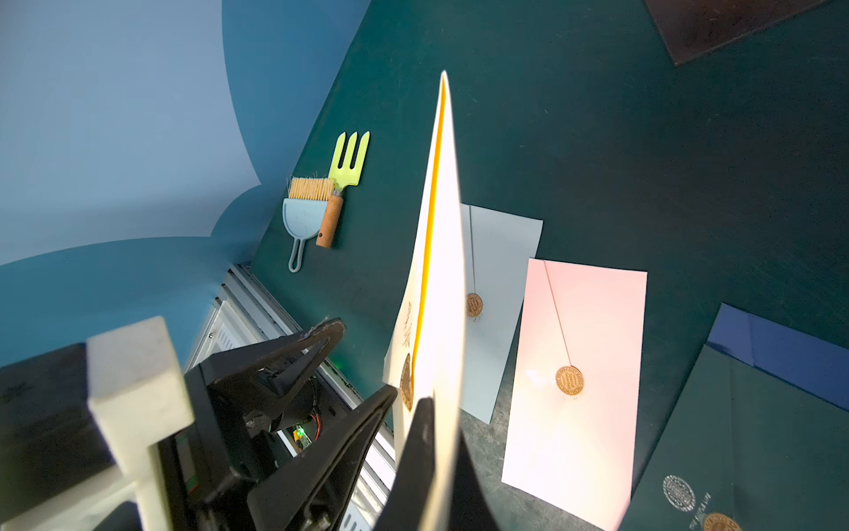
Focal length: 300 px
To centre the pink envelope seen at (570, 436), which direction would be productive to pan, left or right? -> right
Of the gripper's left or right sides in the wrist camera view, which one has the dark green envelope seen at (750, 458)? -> right
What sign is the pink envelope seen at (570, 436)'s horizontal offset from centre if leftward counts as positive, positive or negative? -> negative
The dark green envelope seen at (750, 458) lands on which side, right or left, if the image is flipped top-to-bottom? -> right
